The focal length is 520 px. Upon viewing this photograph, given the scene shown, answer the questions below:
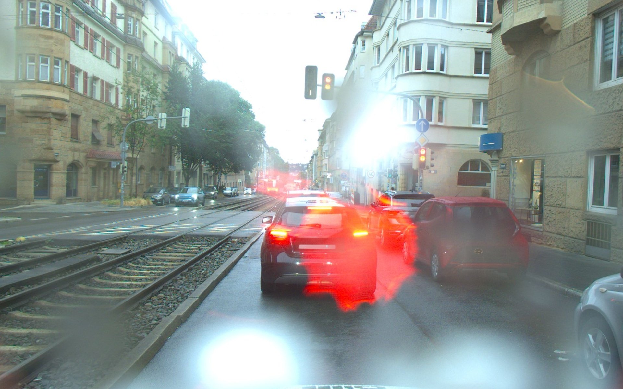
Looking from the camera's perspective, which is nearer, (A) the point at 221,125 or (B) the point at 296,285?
(B) the point at 296,285

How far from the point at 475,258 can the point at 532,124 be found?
843 centimetres

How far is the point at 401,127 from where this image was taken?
114 feet

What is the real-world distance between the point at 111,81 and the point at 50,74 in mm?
10502

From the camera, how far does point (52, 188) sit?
3501cm

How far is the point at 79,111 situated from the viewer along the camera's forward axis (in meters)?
37.8

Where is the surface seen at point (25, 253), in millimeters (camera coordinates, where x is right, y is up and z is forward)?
(-6888, -1413, 12387)

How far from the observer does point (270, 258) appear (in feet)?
24.6

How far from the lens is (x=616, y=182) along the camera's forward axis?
12.1 metres

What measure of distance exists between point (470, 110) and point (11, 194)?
30.5 metres

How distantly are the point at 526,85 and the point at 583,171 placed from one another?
467 centimetres

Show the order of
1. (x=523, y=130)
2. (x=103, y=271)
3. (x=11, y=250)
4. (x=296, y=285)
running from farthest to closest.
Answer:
(x=523, y=130) > (x=11, y=250) > (x=103, y=271) > (x=296, y=285)

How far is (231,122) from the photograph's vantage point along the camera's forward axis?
58.3 m

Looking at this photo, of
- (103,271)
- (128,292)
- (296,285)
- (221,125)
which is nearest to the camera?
(296,285)

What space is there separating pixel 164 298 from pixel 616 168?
10.2 metres

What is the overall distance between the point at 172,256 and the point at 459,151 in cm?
2546

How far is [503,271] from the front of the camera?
897 cm

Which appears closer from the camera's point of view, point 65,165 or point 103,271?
point 103,271

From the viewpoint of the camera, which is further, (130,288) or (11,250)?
(11,250)

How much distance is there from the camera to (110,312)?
709 cm

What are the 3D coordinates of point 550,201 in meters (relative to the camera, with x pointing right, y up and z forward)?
(6.51, -0.27, 14.60)

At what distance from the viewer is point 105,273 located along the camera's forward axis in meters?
9.72

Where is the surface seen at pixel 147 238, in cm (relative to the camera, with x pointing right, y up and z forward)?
(-516, -138, 1595)
